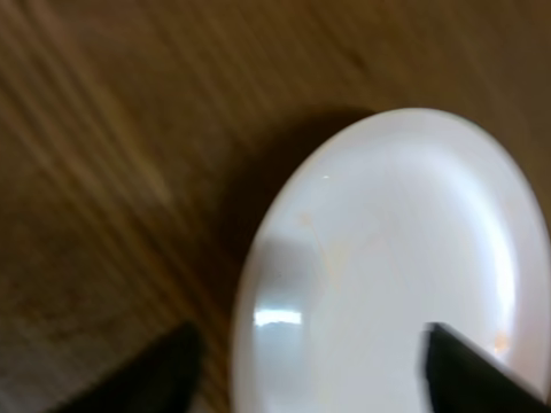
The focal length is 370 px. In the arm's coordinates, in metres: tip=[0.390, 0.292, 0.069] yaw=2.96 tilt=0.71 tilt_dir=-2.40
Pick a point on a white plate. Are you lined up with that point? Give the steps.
White plate: pixel (401, 246)
Going straight down, the gripper lands at: (230, 298)
Offset right in the picture ≈ 0.090 m
Offset up in the picture ≈ 0.023 m
Picture right, in the arm's axes = (cos(yaw), sin(yaw)) = (cos(2.96), sin(2.96)) = (-0.984, 0.181)
Picture up, in the arm's axes = (-sin(yaw), cos(yaw)) = (-0.181, -0.984)
Move = offset right × picture right + offset up × picture up = 0.090 × (-0.984, 0.181) + 0.023 × (-0.181, -0.984) = (-0.093, -0.006) m
Target = tip + move = (0.390, 0.292) + (-0.093, -0.006) = (0.297, 0.286) m
Distance to move = √((-0.093)² + (-0.006)²) = 0.093 m
Lined up (within 0.02 m)? 0.093 ≥ 0.02, so no
